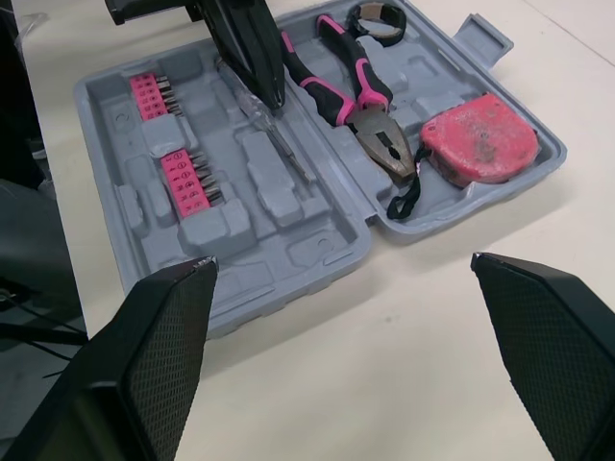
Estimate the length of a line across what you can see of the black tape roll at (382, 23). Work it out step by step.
Real size ≈ 4.4 cm
Opposite edges: (349, 14), (405, 30)
Size in pixels = √((405 − 349)² + (30 − 14)²) = 58 px
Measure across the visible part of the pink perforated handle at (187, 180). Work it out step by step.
Real size ≈ 1.6 cm
Opposite edges: (170, 188), (197, 177)
Size in pixels = √((197 − 170)² + (188 − 177)²) = 29 px
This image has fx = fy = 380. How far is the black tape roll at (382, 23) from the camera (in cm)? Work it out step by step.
Depth = focal length × real size ÷ size in pixels = 380 × 4.4 ÷ 58 = 28.8 cm
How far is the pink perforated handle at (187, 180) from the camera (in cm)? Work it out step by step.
Depth = focal length × real size ÷ size in pixels = 380 × 1.6 ÷ 29 = 21.0 cm
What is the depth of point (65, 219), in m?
0.219
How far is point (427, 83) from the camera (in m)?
0.256
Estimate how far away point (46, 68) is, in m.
0.284
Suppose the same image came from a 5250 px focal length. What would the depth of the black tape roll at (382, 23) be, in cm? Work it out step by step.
Depth = focal length × real size ÷ size in pixels = 5250 × 4.4 ÷ 58 = 398.3 cm
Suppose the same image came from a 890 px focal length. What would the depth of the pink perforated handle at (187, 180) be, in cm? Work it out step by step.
Depth = focal length × real size ÷ size in pixels = 890 × 1.6 ÷ 29 = 49.1 cm
